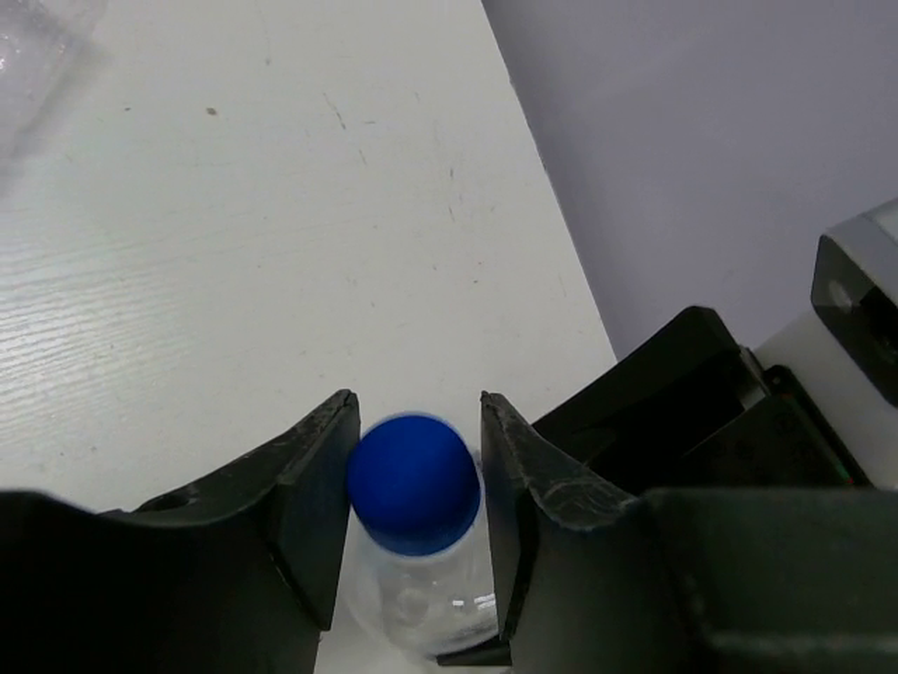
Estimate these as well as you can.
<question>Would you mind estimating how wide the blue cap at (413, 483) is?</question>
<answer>The width across the blue cap at (413, 483) works out to 0.029m.</answer>
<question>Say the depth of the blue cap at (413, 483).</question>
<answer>In this image, the depth of the blue cap at (413, 483) is roughly 0.120m.</answer>
